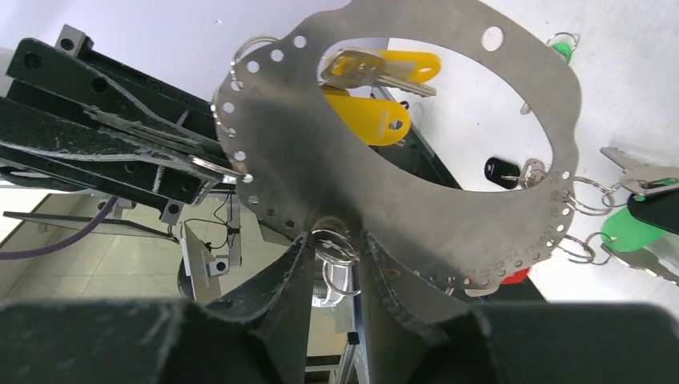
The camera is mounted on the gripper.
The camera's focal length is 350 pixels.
<question>How far must the arm move sideways so the gripper is aligned with the green-tagged key seen at [637, 234] in inches?</question>
<answer>right 6.3 inches</answer>
<question>From this vantage point, how far off is the green-tagged key seen at [637, 234] in inches?</question>
<answer>7.1 inches</answer>
